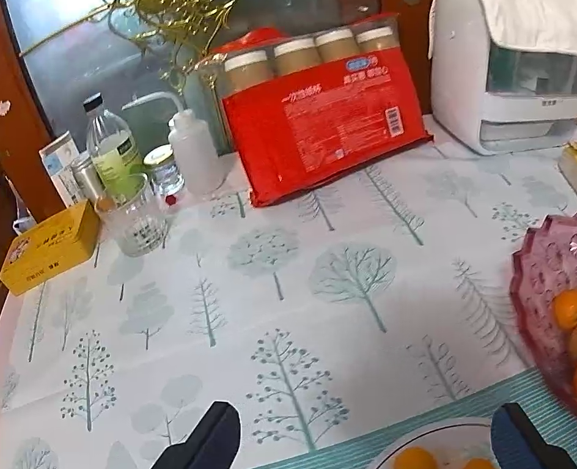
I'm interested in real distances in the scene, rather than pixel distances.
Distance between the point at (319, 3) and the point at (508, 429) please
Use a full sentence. From the point at (319, 3) to the point at (508, 429) it is 65.5 cm.
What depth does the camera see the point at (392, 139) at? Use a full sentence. Seen from the camera, the point at (392, 139) lies at a depth of 52.2 cm.
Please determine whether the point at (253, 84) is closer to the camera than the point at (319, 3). Yes
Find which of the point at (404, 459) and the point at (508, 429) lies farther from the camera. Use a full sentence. Checking the point at (404, 459) against the point at (508, 429), the farther from the camera turns out to be the point at (404, 459).
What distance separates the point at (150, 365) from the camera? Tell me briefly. The point at (150, 365) is at a depth of 35.8 cm.
